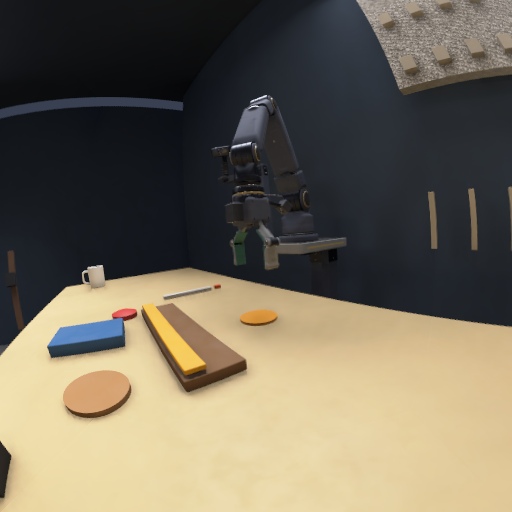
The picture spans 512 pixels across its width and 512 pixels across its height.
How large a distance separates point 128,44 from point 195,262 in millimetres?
2495

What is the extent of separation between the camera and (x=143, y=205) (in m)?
2.708

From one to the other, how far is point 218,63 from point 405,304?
2443 mm

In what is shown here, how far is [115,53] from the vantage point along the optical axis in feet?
4.288

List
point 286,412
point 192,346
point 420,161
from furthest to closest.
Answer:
point 420,161
point 192,346
point 286,412

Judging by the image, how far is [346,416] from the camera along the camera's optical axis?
174mm

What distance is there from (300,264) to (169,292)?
0.714m

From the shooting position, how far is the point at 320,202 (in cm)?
105.3

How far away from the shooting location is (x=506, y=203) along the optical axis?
39.4 cm

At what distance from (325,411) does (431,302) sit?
755 mm

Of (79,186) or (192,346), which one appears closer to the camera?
(192,346)

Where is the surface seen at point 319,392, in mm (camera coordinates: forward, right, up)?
(221, 72, -155)

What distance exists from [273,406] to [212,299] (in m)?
0.471

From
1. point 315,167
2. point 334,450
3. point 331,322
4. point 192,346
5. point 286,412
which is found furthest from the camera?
point 315,167

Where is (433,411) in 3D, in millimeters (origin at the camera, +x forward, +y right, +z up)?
(140, 176, -154)

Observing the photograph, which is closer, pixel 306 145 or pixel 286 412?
pixel 286 412

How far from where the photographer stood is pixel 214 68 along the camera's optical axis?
171.7 centimetres

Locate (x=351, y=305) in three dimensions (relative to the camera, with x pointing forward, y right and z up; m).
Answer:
(0.491, 0.222, -0.115)

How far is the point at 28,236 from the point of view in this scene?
179.2 cm

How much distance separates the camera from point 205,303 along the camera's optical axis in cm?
61.7

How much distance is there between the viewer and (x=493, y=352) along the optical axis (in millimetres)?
176

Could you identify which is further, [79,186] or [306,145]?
[79,186]

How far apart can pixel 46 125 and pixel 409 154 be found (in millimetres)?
3755
